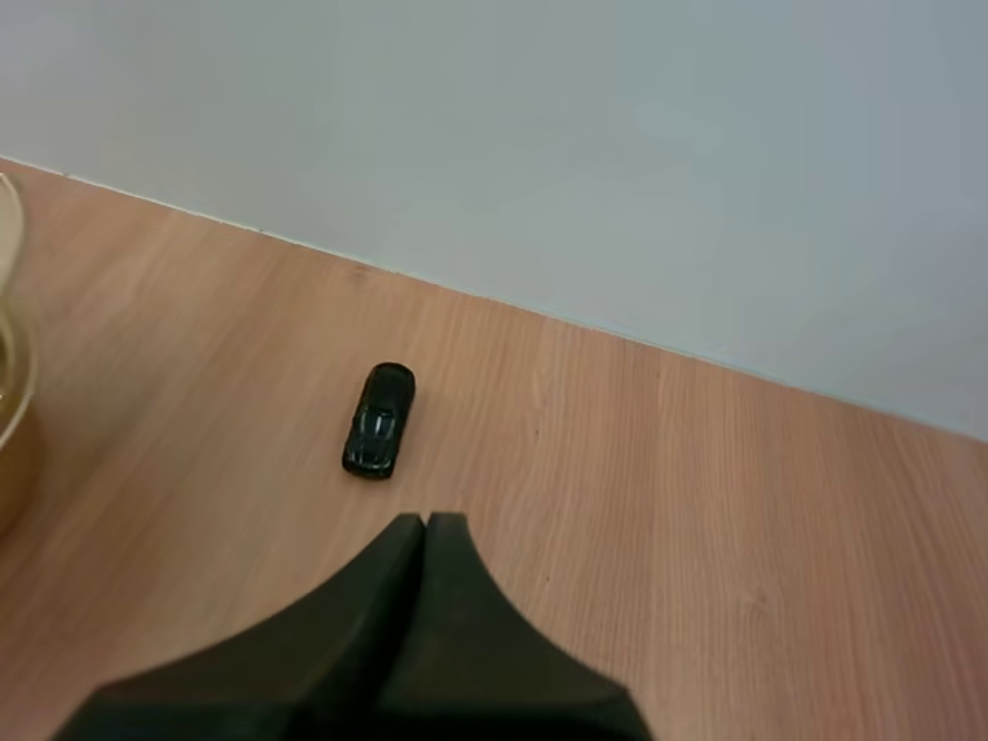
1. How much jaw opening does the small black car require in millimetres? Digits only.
26
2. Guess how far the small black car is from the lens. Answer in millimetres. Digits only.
312
